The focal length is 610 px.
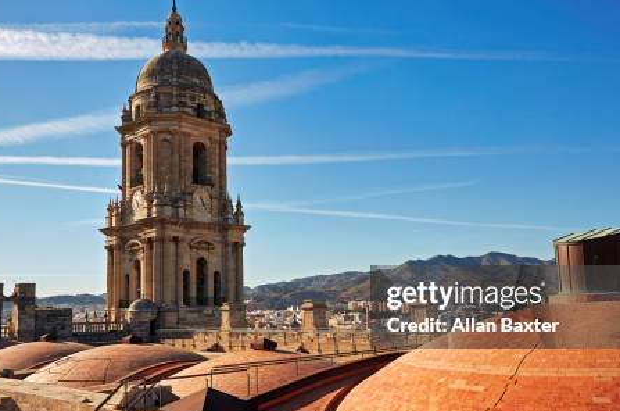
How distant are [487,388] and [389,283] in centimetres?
1318

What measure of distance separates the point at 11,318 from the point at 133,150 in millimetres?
15128

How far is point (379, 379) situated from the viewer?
1262cm

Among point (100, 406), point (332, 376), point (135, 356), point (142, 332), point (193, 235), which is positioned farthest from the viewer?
point (193, 235)

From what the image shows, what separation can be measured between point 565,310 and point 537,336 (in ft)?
2.38

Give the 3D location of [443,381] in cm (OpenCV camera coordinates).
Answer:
(241, 318, 1114)

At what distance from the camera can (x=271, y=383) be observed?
1476cm

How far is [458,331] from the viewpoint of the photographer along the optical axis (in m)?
12.3

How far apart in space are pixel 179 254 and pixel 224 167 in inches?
304

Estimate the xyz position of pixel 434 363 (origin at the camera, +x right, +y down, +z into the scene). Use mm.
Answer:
(2403, 3039, 11859)

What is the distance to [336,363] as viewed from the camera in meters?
17.5

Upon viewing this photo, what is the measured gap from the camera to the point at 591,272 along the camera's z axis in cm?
1202

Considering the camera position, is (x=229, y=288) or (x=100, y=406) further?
(x=229, y=288)

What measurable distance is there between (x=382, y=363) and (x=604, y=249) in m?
7.26

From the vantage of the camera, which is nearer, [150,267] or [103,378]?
[103,378]

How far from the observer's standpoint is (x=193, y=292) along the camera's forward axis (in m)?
40.8

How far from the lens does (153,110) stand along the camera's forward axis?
136ft

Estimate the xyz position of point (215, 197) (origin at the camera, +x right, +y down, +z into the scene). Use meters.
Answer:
(-6.68, -0.54, 43.16)

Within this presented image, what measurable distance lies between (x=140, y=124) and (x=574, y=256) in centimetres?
3506

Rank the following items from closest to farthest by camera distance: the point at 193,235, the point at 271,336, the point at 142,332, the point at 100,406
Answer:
the point at 100,406 → the point at 271,336 → the point at 142,332 → the point at 193,235

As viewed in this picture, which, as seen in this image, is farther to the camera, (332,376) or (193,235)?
(193,235)

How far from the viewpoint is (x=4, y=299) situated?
3199cm

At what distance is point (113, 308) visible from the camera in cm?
4157
